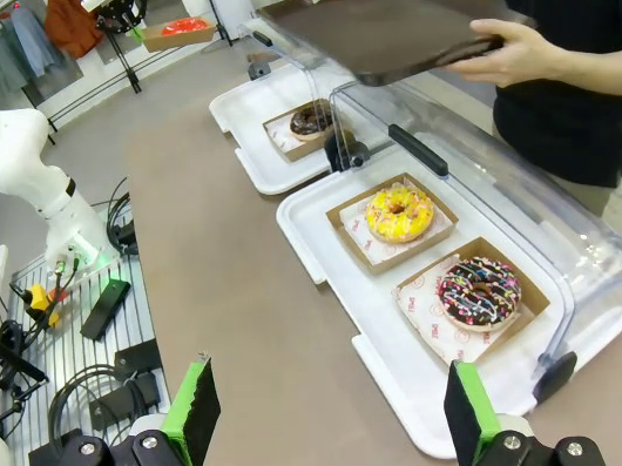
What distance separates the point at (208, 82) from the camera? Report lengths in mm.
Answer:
3170 millimeters
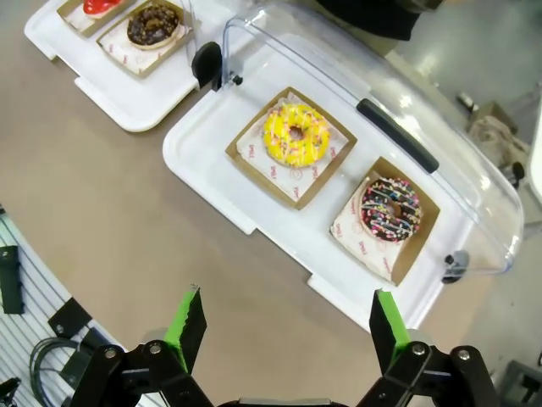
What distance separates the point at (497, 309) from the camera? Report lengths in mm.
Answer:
1187 millimeters
